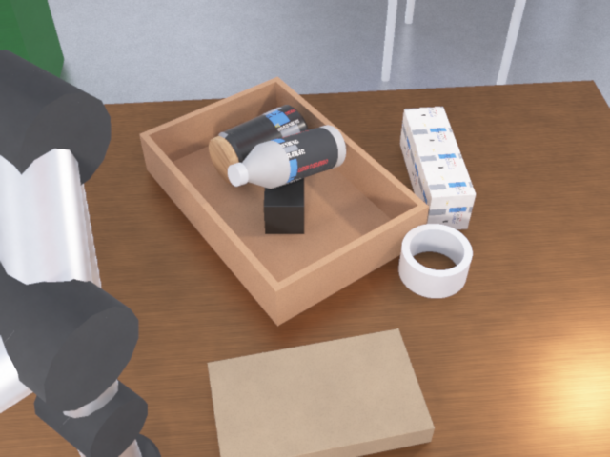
distance camera the bottle near column 291, row 158
Options: 56.5 cm | 101.3 cm
101.3 cm

distance camera the box near column 284, row 208
Options: 55.0 cm | 29.0 cm | 197.6 cm | 104.2 cm
104.2 cm

how far between pixel column 280, row 132 and the bottle near column 291, row 158
Options: 21.1 cm | 34.7 cm | 12.8 cm | 57.1 cm
12.8 cm

Estimate the true distance between pixel column 30, row 228 and the box near column 284, row 208.
Options: 62.0 cm | 38.0 cm
62.0 cm

Tell me which of pixel column 280, row 132 and pixel column 329, row 327 sits nearer to the lens.
Options: pixel column 329, row 327 | pixel column 280, row 132
pixel column 329, row 327

Depth reading at pixel column 219, row 30?
Options: 269.1 cm | 413.1 cm
269.1 cm

Tell me how far into the scene pixel column 389, row 71 sits, measured from the camera.
Options: 245.2 cm | 345.4 cm
245.2 cm

